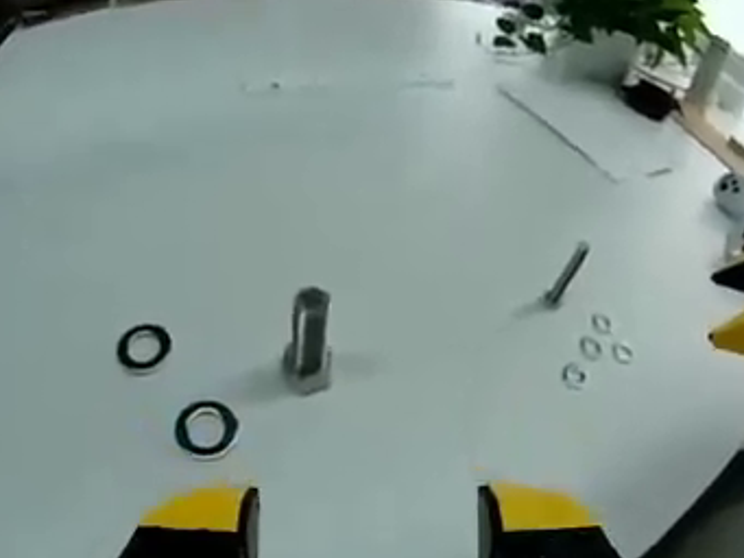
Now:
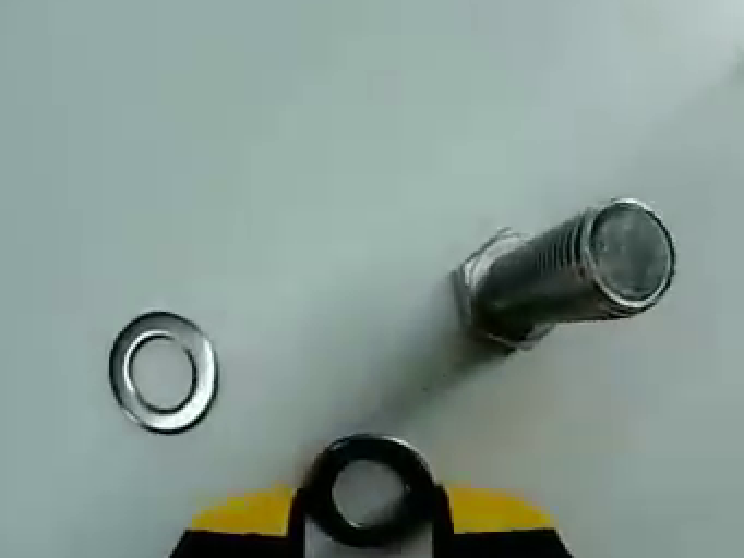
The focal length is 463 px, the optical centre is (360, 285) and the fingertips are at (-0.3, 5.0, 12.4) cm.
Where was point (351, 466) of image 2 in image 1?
[203, 410]
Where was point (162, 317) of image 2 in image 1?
[156, 328]
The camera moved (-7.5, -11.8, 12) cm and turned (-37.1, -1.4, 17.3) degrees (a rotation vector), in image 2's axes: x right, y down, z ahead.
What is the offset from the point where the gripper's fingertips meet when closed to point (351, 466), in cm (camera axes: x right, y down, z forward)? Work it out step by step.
Same point in image 1: (203, 410)
Lens distortion: small
Without the rotation = (203, 410) rotated by (37.1, 1.4, -17.3) degrees = (212, 145)
Shift in y = 145 − 466 = -321 px
Pixels from centre = 145 − 285 = -140 px
Depth = (focal length × move down − pixels from centre × move ahead) ÷ shift = (463 × (-11.8) − (-140) × 12) ÷ (-321) = (-5463.4 − (-1680)) ÷ (-321) = -3783.4 ÷ (-321) = 11.8 cm
Right of the camera ≈ -0.3 cm
Down from the camera ≈ 4.9 cm
Offset = (right, down, depth) − fingertips = (-0.3, 4.9, 11.8) − (-0.3, 5.0, 12.4) = (0.0, -0.1, -0.6) cm
Between the fingers? yes
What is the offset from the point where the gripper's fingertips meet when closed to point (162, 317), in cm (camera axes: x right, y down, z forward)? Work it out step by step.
Same point in image 1: (156, 328)
Lens distortion: large, but it has little effect on this depth
Without the rotation = (156, 328) rotated by (37.1, 1.4, -17.3) degrees = (122, 76)
Shift in y = 76 − 317 = -241 px
Pixels from centre = 76 − 285 = -209 px
Depth = (focal length × move down − pixels from centre × move ahead) ÷ shift = (463 × (-11.8) − (-209) × 12) ÷ (-241) = (-5463.4 − (-2508)) ÷ (-241) = -2955.4 ÷ (-241) = 12.3 cm
Right of the camera ≈ -5.6 cm
Down from the camera ≈ 0.9 cm
Offset = (right, down, depth) − fingertips = (-5.6, 0.9, 12.3) − (-0.3, 5.0, 12.4) = (-5.3, -4.1, -0.1) cm
Between the fingers? no
